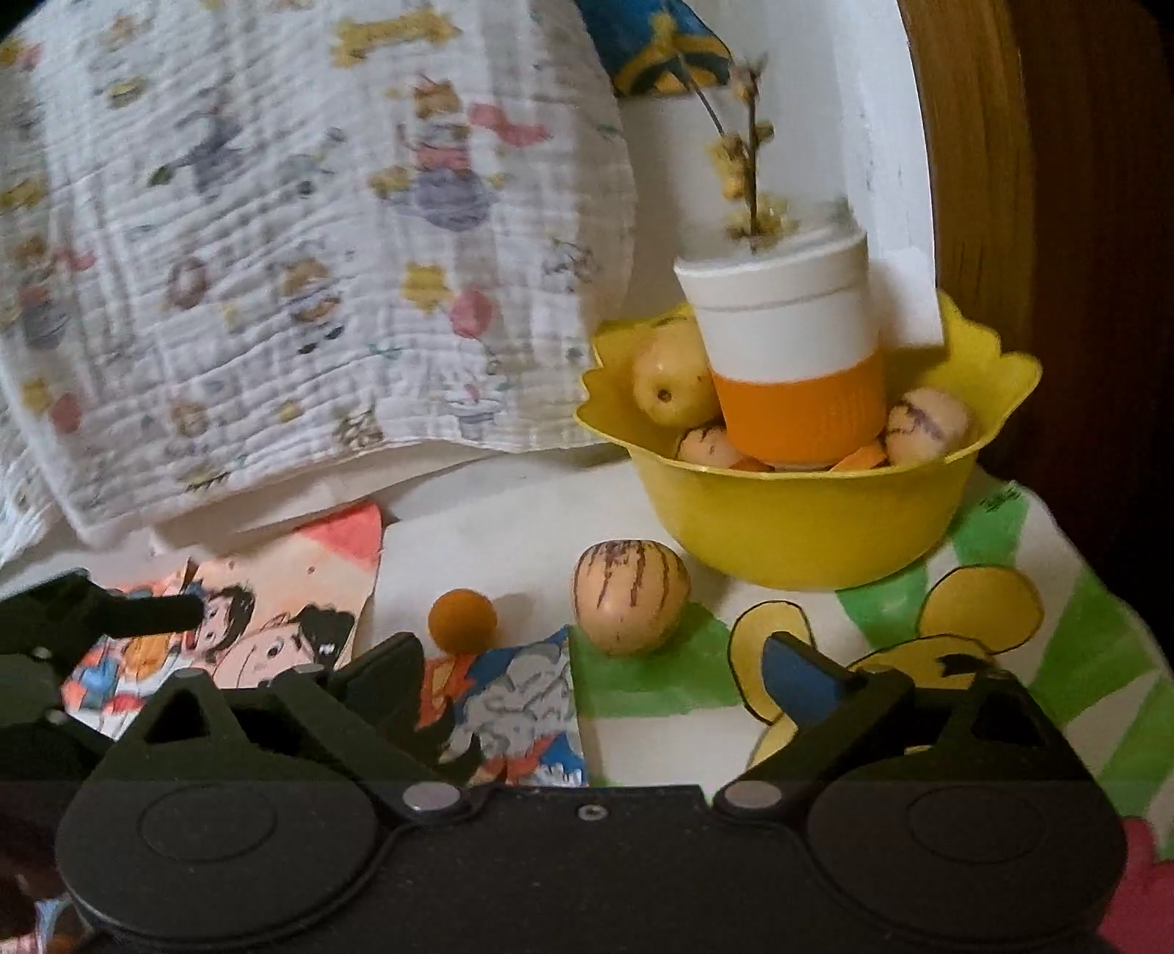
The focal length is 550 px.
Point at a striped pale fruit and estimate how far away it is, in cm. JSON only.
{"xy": [631, 605], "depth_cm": 22.6}
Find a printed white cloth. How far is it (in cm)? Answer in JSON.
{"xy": [293, 256], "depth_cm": 26.0}
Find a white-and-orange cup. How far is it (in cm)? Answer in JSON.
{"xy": [796, 359], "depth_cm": 19.7}
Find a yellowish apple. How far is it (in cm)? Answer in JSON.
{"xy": [671, 377], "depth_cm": 26.2}
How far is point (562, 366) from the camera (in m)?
0.31
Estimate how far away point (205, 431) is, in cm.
30.2
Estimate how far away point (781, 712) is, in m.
0.21
